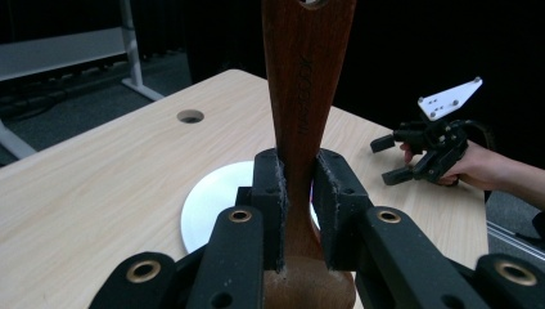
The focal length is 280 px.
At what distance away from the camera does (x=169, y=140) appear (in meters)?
0.462

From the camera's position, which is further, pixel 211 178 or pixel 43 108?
pixel 43 108

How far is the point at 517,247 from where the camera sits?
122.4 centimetres

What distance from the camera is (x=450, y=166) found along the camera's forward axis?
16.10 inches

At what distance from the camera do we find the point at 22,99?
64.60 inches

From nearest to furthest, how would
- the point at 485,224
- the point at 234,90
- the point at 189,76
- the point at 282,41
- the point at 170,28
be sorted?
the point at 282,41, the point at 485,224, the point at 234,90, the point at 189,76, the point at 170,28

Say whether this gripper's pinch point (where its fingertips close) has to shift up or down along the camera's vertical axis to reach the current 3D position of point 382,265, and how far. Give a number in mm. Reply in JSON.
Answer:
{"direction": "down", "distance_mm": 17}

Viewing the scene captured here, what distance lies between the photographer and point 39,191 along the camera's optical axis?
13.65 inches

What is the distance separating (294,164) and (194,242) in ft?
0.838

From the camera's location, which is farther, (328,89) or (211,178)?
(211,178)

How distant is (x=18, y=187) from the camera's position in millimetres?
347

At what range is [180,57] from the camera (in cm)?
245.9

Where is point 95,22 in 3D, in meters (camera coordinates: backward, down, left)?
(-1.651, -0.789, 1.056)

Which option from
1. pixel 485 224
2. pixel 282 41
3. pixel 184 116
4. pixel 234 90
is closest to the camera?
pixel 282 41

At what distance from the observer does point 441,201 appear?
0.449 m

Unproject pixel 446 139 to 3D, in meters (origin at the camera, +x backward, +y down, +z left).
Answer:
(-0.402, -0.022, -0.252)

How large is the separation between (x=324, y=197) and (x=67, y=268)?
312 mm

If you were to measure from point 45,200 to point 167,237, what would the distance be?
0.161 meters

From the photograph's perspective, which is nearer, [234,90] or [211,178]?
[211,178]

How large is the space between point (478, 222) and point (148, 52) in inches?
100.31

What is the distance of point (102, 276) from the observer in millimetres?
280

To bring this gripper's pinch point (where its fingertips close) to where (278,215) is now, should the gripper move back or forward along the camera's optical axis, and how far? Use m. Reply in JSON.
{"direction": "back", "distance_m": 0.038}

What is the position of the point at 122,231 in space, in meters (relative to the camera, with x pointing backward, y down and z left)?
(-0.322, 0.088, 0.174)

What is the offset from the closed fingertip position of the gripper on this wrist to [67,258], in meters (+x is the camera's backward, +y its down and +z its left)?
(-0.175, 0.100, 0.224)

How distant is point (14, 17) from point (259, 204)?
75.24 inches

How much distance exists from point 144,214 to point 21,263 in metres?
0.120

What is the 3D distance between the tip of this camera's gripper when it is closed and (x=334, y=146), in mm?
428
